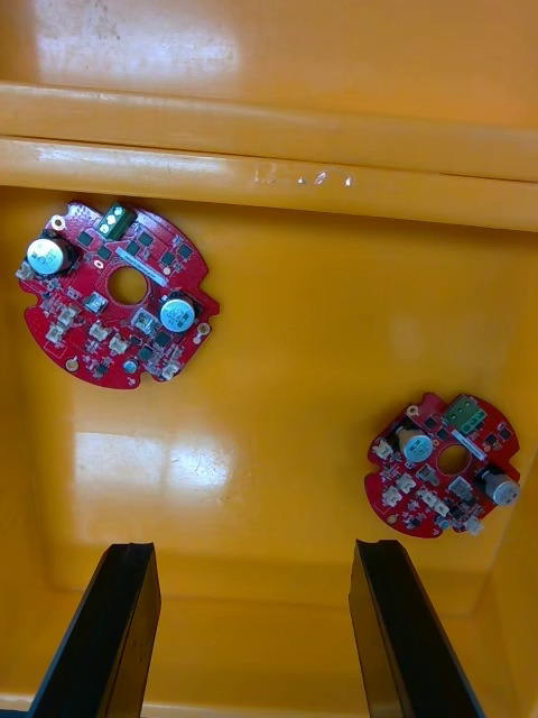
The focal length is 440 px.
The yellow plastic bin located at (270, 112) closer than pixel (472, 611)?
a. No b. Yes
b
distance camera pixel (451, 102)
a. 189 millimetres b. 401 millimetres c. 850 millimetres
a
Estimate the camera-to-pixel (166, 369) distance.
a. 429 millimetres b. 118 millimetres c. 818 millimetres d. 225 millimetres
d
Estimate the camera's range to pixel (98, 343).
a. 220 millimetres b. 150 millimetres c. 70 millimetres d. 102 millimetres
a
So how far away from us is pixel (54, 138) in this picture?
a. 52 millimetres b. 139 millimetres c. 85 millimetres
b
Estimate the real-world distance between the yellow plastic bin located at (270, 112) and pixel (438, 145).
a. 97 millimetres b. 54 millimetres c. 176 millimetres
b
